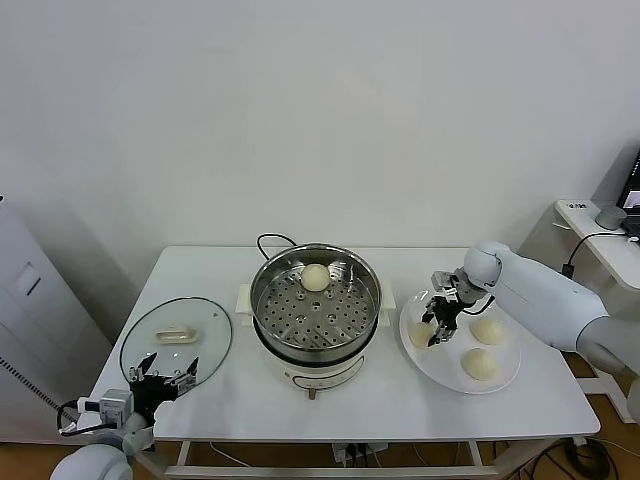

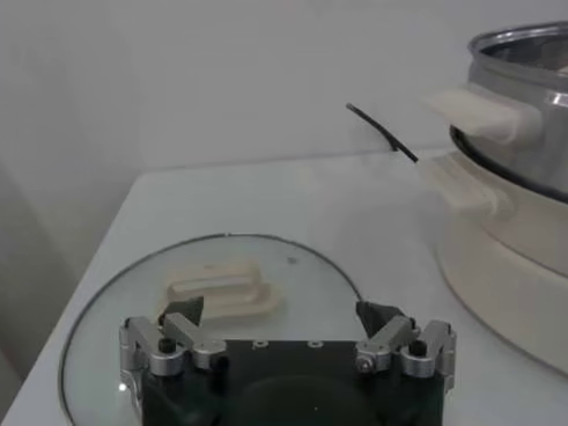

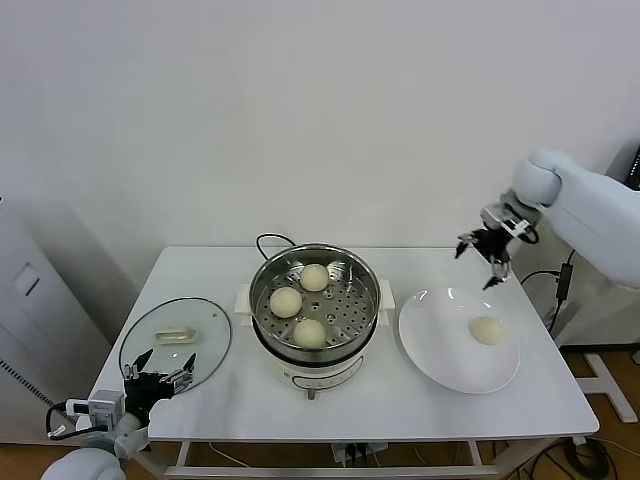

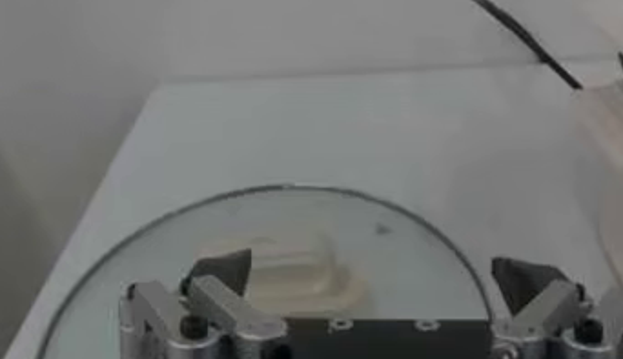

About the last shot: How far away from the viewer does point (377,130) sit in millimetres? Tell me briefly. Judging by eye, point (377,130) is 578 millimetres from the camera.
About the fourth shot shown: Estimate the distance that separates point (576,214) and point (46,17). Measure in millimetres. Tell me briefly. From point (576,214) to point (46,17) it is 566 millimetres.
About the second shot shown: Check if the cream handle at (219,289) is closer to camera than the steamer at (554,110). no
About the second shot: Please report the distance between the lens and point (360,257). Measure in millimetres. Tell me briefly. The distance between the lens and point (360,257) is 444 millimetres.
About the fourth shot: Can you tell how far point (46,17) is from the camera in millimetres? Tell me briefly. Along the camera's viewing axis, point (46,17) is 649 millimetres out.
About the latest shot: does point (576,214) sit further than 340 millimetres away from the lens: yes
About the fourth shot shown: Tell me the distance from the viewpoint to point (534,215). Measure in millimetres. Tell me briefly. In camera coordinates, point (534,215) has a depth of 466 millimetres.
